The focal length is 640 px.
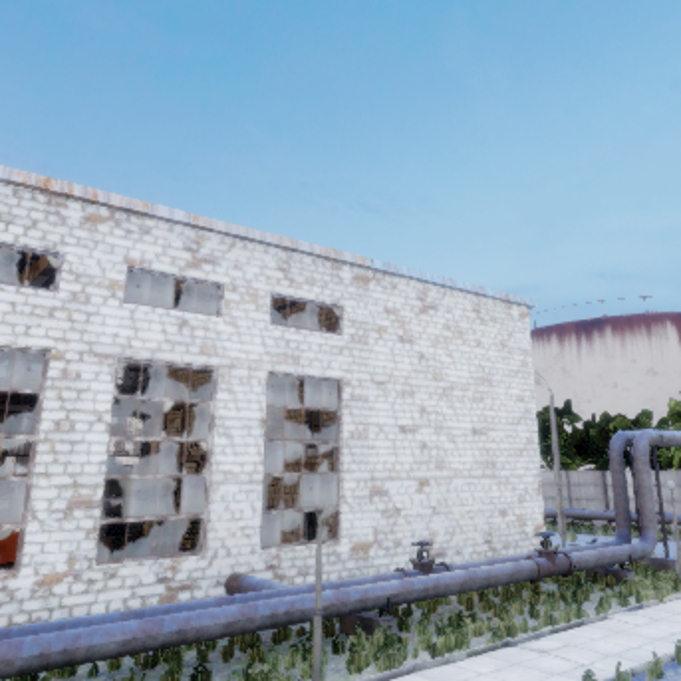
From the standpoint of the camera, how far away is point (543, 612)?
18.0 meters

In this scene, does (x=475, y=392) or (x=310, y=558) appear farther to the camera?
(x=475, y=392)

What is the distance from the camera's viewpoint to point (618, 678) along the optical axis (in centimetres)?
1200

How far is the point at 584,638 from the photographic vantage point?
15.6m

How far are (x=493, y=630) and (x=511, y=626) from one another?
1.48ft

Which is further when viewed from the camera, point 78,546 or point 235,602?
point 78,546

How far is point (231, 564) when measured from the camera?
18.5 m

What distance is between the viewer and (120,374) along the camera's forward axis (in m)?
55.4

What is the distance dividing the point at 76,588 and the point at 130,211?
9686 millimetres

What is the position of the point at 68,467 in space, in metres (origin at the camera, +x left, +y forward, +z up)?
(6.57, 16.44, -3.02)

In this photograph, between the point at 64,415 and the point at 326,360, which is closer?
the point at 64,415

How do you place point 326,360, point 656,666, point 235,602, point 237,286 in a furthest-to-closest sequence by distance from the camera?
1. point 326,360
2. point 237,286
3. point 235,602
4. point 656,666

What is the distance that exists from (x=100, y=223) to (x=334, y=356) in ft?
27.4

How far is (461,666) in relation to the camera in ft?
45.1

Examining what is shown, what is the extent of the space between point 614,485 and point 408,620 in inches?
480

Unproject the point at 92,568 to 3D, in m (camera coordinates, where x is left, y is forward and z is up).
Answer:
(5.92, 16.45, -5.44)

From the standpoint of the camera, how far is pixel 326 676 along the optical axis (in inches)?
529

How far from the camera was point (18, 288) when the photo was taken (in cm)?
1632

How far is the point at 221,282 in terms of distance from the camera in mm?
19557

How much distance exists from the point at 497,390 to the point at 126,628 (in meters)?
17.5

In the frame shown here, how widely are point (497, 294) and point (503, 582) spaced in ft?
40.6

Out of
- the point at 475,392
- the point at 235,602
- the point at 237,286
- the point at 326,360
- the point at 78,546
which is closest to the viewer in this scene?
the point at 235,602

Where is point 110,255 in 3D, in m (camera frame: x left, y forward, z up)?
(6.20, 17.72, 2.40)
